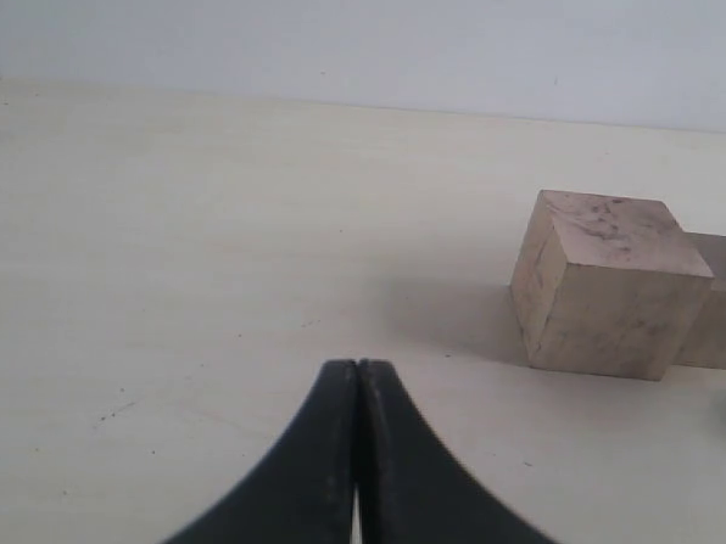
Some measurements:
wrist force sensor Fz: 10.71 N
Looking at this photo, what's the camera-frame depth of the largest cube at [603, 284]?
Close to 317 millimeters.
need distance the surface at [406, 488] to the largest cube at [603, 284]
About 272 millimeters apart.
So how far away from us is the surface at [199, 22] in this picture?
I'd say 613 millimeters.
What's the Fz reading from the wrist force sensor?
The wrist force sensor reads 10.71 N on Fz.
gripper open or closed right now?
Looks closed.
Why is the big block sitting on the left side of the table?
It's on the right side.
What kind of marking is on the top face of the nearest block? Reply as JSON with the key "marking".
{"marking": "blotchy reddish patches"}
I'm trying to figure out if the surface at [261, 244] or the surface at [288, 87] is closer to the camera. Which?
The surface at [261, 244], by the look of it.
